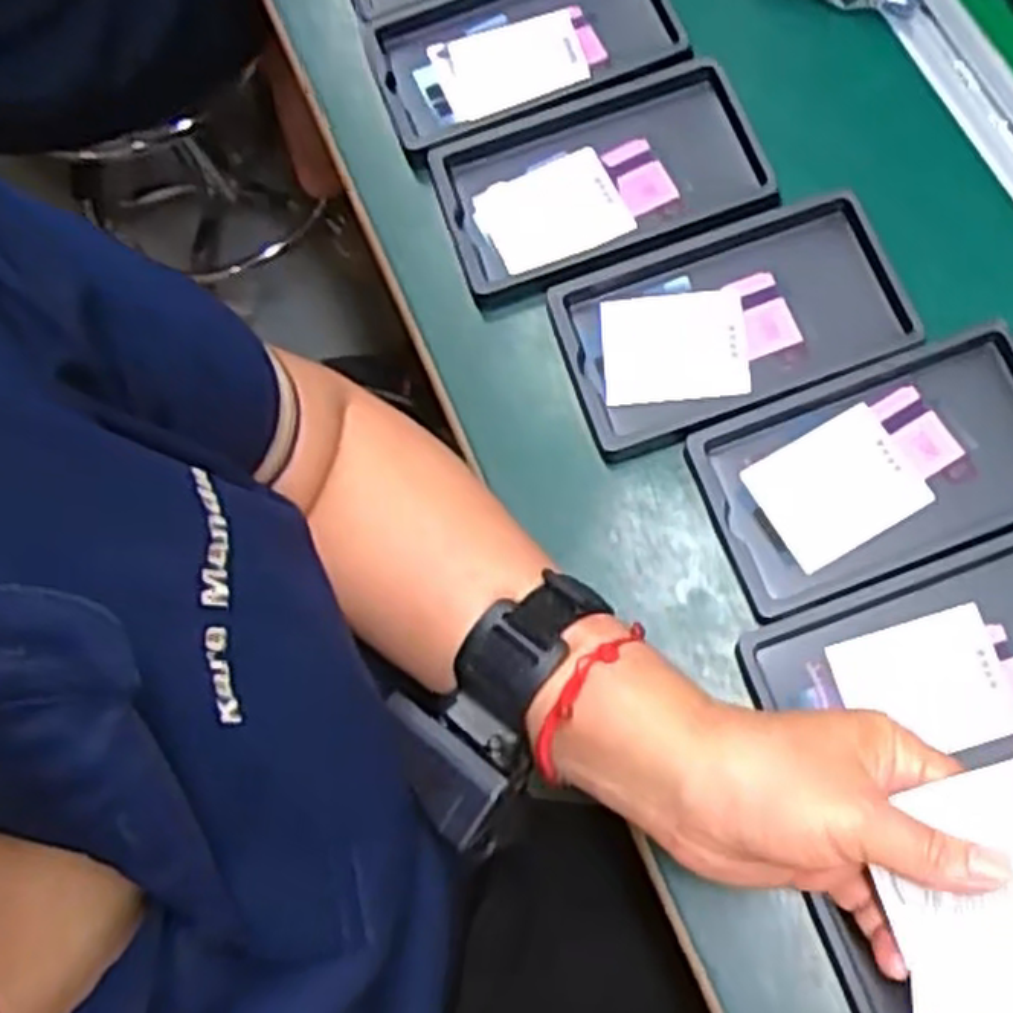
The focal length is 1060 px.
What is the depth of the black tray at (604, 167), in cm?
53.9
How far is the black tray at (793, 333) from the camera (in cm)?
50.7
